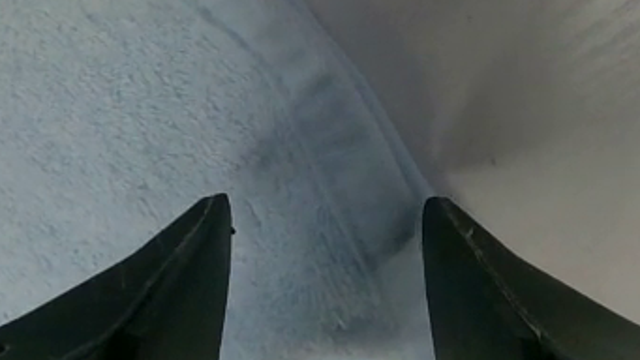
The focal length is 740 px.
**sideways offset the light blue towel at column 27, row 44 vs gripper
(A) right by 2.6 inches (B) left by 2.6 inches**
B

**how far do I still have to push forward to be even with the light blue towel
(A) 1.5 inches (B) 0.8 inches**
A

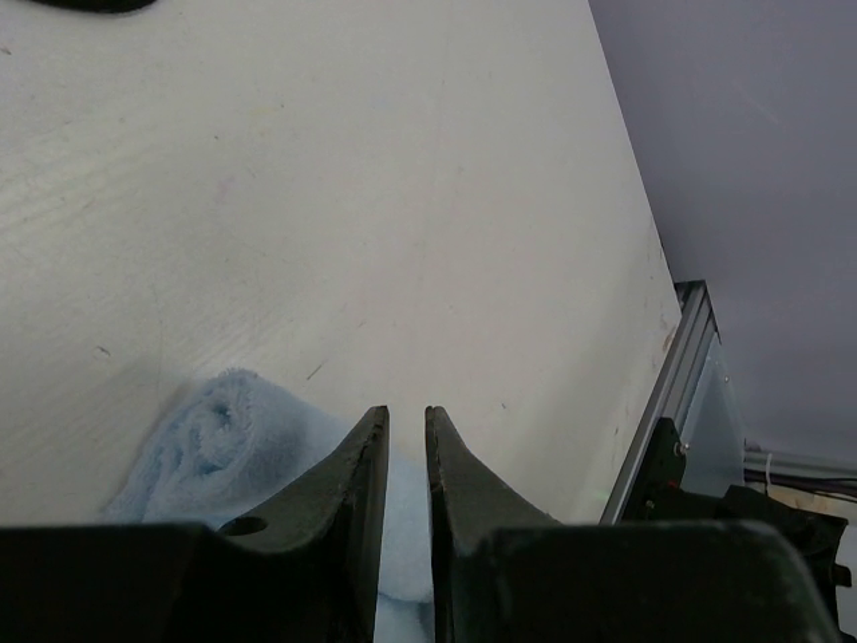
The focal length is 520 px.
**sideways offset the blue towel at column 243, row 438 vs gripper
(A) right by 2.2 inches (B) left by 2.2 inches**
B

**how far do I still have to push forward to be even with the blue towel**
0.3 inches

